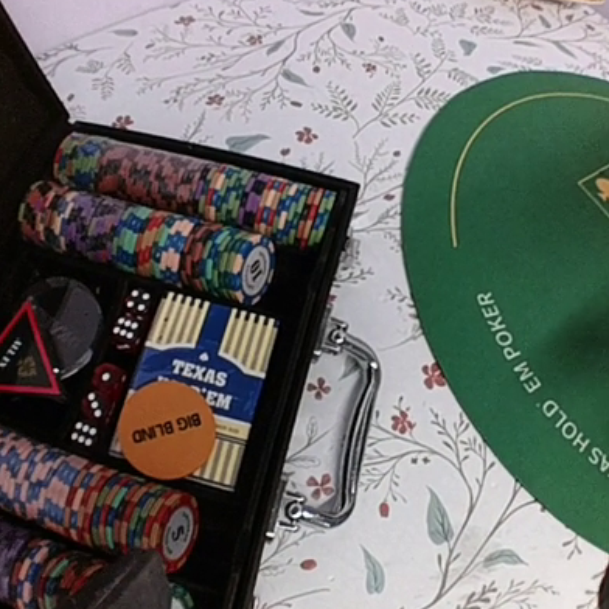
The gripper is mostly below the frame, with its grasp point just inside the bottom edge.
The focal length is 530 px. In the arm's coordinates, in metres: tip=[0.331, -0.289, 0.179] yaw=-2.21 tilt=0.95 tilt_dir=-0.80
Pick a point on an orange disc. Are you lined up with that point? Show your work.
Orange disc: at (165, 429)
Spot straight below the gripper: (311, 578)
Gap right in the image ≈ -0.076 m
Gap up in the image ≈ 0.063 m
Image right, in the arm's axes = (cos(yaw), sin(yaw)) = (cos(-2.21), sin(-2.21)) = (-0.597, -0.803)
Image up, in the arm's axes = (-sin(yaw), cos(yaw)) = (0.803, -0.597)
Move = gap right × image right + gap up × image up = -0.076 × (-0.597, -0.803) + 0.063 × (0.803, -0.597) = (0.096, 0.023) m
Goal = tip + move = (0.331, -0.289) + (0.096, 0.023) = (0.427, -0.266) m
Distance to move = √(0.096² + 0.023²) = 0.099 m
Lined up (within 0.02 m)? 0.099 ≥ 0.02, so no
